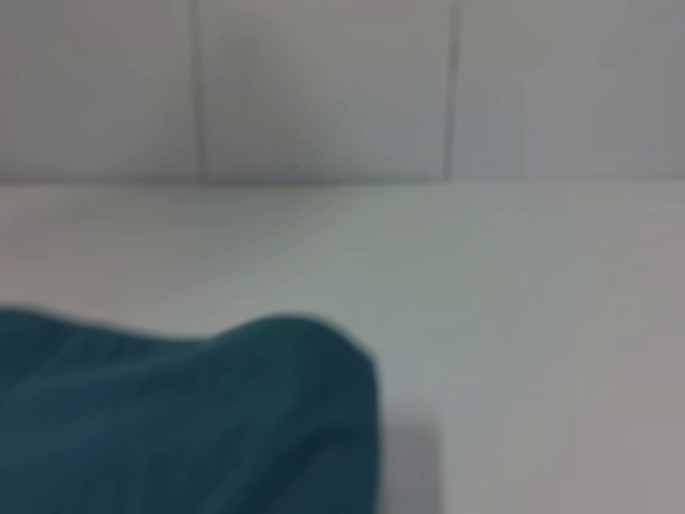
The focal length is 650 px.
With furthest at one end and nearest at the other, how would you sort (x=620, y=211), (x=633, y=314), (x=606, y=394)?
(x=620, y=211) > (x=633, y=314) > (x=606, y=394)

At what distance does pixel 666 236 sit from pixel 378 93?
18.60 inches

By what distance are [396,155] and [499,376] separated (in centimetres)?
66.6

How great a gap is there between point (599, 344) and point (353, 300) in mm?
174

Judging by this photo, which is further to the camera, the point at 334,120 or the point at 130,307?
the point at 334,120

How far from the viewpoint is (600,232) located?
654mm

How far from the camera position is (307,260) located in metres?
0.589

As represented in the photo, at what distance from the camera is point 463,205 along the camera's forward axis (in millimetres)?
814

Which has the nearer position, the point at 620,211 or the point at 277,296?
the point at 277,296

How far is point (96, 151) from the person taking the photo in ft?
3.556

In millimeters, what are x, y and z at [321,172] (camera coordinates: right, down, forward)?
(-42, -134, 1004)

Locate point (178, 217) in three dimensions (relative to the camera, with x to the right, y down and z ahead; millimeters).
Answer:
(-208, -51, 794)

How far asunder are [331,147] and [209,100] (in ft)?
0.682

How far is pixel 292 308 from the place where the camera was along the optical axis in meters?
0.467

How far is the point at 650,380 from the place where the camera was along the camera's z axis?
0.334 metres

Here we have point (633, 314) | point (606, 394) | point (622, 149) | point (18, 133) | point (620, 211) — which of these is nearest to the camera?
point (606, 394)

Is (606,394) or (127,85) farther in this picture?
(127,85)

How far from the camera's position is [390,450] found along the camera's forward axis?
280mm

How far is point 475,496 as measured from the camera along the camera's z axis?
9.69 inches

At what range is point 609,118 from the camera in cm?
90.0

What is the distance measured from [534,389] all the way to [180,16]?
2.852 ft

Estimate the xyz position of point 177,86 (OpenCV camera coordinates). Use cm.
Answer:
(-26.9, -27.2, 102.4)

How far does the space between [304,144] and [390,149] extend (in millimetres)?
134
